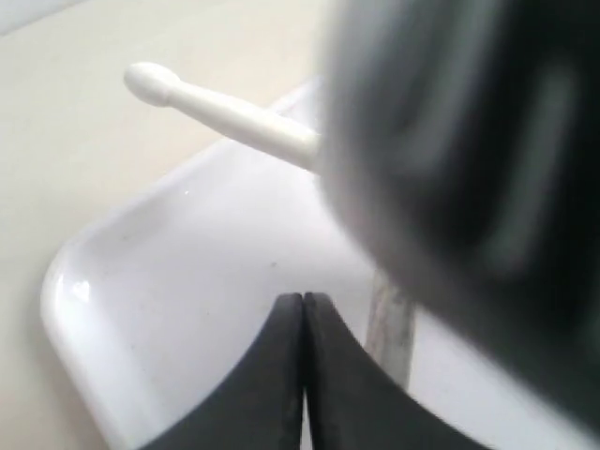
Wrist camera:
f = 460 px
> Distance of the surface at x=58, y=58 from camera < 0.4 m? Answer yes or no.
Yes
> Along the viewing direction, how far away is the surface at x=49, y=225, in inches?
About 7.9 in
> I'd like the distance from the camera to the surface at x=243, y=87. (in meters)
About 0.233 m
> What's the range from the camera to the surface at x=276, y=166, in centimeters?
About 20.7 cm
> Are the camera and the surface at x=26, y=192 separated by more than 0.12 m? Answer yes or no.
Yes
